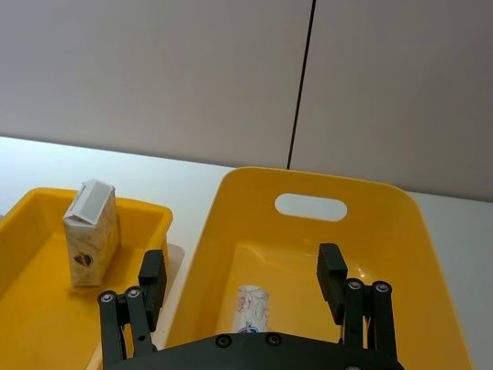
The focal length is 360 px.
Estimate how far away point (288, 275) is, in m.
0.433
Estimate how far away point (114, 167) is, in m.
0.580
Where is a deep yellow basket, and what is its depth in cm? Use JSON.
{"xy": [299, 181], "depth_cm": 40.3}
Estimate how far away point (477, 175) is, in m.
0.531
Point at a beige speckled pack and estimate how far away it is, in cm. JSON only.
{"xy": [90, 235], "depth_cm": 34.2}
